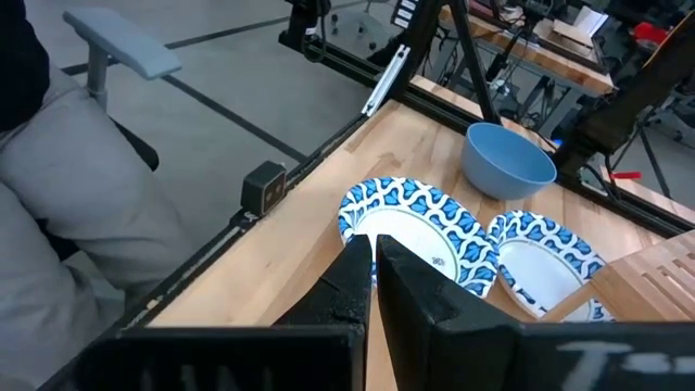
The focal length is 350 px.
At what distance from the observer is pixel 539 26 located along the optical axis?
173.2cm

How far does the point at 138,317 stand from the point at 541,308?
0.386 m

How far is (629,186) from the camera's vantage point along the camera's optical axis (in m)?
0.743

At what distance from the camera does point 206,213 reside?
149.8 cm

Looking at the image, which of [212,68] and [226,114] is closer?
[226,114]

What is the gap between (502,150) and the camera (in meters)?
0.609

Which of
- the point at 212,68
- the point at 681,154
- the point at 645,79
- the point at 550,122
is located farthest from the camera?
the point at 681,154

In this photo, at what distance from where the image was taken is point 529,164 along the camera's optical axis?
0.584 m

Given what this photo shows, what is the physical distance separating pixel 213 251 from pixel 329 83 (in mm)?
2500

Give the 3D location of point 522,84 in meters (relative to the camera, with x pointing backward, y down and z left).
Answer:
(-3.225, -1.022, -1.635)

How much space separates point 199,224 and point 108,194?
835 mm

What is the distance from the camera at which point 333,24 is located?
11.615ft

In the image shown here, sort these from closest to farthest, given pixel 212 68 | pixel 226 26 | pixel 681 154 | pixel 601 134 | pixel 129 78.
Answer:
pixel 601 134 < pixel 129 78 < pixel 212 68 < pixel 226 26 < pixel 681 154

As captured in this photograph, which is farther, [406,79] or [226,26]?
[226,26]

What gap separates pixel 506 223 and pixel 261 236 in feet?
1.051

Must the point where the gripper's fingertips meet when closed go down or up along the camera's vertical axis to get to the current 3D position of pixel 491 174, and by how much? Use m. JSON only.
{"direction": "up", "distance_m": 0.049}

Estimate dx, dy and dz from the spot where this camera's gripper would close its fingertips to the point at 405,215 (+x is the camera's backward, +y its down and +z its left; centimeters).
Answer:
(-34.7, 0.8, -6.8)

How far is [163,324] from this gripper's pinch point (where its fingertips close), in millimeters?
259

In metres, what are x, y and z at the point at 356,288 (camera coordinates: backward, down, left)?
(-0.071, 0.019, -0.002)

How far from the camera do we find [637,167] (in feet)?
11.144

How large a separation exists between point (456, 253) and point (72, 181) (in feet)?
2.116

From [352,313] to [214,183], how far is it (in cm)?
168.8

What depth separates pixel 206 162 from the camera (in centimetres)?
172.0

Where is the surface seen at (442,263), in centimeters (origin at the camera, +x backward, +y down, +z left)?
(-42.1, 8.1, -11.6)

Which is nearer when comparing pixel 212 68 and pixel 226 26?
pixel 212 68

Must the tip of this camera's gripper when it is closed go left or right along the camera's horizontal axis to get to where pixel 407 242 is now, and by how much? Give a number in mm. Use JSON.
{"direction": "right", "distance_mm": 66}

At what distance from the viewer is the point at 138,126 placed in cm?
177.5
